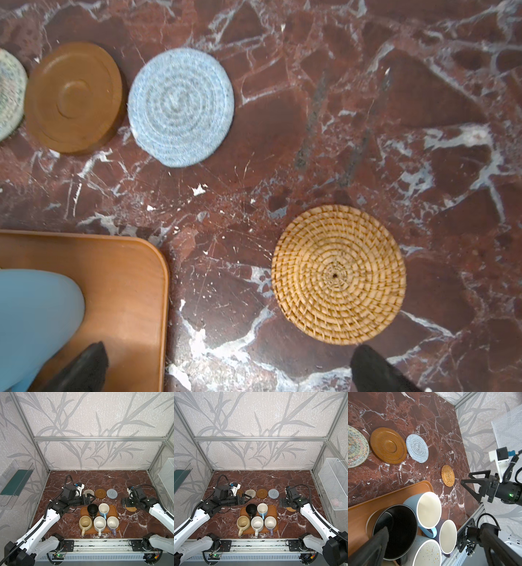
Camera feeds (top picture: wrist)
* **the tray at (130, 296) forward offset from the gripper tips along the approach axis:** 4.5 inches
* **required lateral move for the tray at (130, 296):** left
